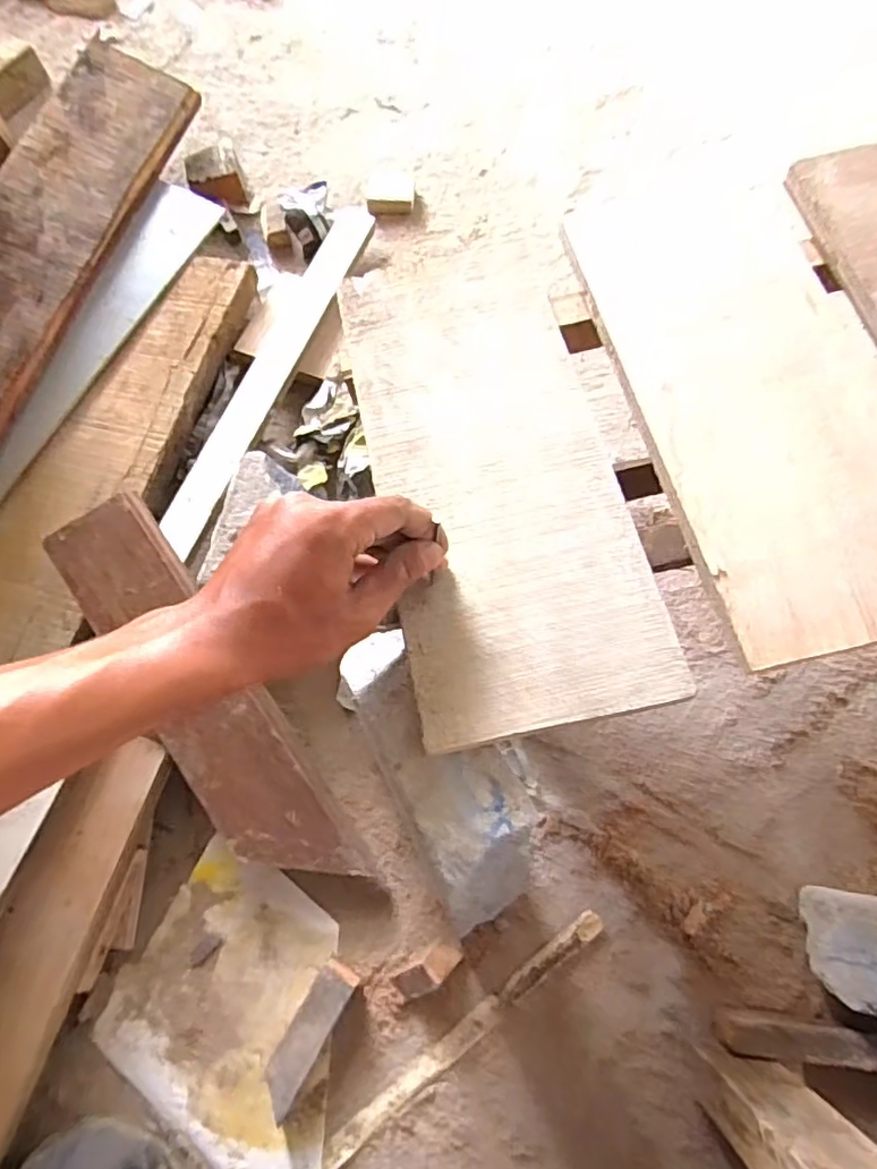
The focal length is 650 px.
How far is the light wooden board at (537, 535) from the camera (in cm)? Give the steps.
Edge pixels: (463, 256), (558, 725)
Actual span: about 29.7 cm
Span in the image = sqrt((558 - 463)^2 + (725 - 256)^2) = 479 px
Distance = focal length * actual span / span in the image = 650 * 29.7 / 479 = 40.3 cm
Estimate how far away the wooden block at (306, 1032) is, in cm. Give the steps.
Edge pixels: (351, 969), (273, 1116)
Actual span: about 12.2 cm
Span in the image = sqrt((351 - 273)^2 + (1116 - 969)^2) = 166 px
Distance = focal length * actual span / span in the image = 650 * 12.2 / 166 = 47.8 cm
